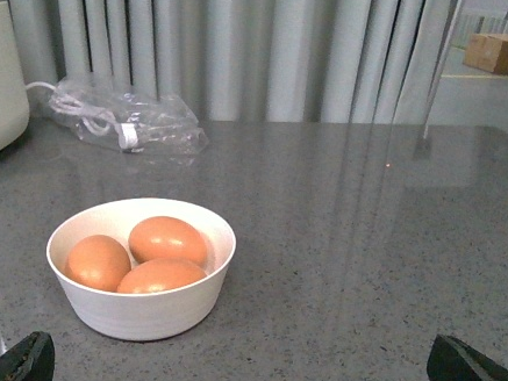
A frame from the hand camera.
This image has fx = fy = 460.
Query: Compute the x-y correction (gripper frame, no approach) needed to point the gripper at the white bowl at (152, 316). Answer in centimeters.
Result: left by 3.3 cm / down by 9.7 cm
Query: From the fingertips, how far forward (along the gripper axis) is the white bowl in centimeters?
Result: 13.1 cm
